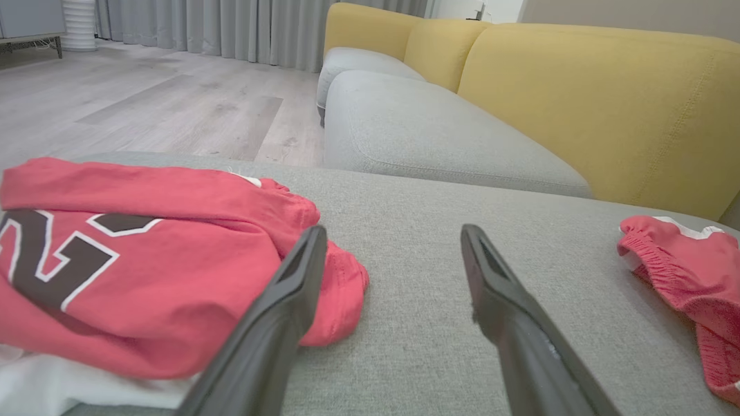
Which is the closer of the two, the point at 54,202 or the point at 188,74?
the point at 54,202
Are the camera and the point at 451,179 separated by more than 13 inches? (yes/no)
yes
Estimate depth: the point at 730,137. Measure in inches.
23.7 inches
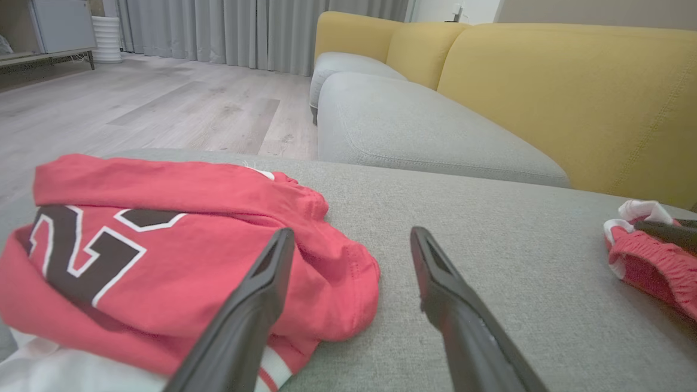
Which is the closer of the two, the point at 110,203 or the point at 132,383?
the point at 132,383
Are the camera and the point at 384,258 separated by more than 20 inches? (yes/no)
no
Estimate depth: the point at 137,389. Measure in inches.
4.8 inches
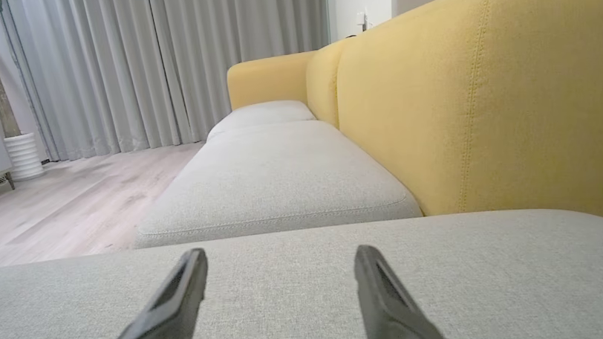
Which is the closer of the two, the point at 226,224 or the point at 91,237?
the point at 226,224
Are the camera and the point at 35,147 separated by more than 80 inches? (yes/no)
yes
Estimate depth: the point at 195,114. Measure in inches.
147.9 inches
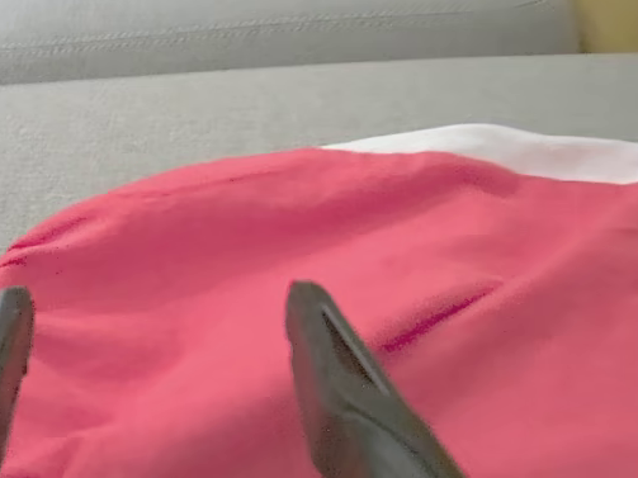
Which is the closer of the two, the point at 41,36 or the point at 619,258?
the point at 619,258
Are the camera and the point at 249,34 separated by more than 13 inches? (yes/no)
yes
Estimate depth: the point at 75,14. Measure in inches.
19.6 inches
